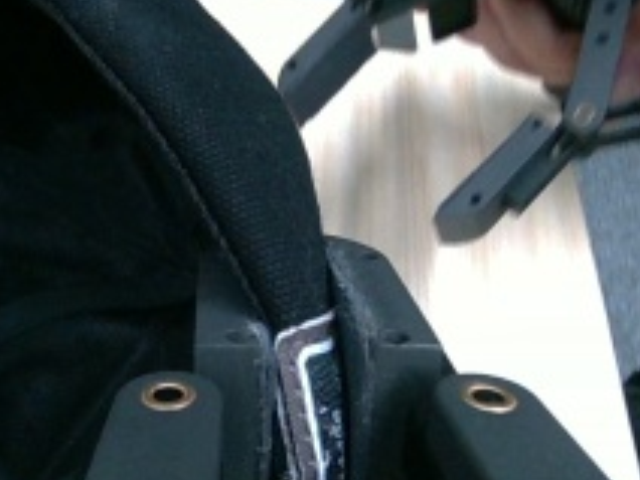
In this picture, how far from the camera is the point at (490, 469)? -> 0.063 m.
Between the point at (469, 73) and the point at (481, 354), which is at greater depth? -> The point at (469, 73).
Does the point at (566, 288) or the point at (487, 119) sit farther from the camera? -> The point at (487, 119).
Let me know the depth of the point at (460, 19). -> 0.248 m.
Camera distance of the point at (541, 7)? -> 0.234 m.
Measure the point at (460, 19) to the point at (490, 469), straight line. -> 0.214 m.
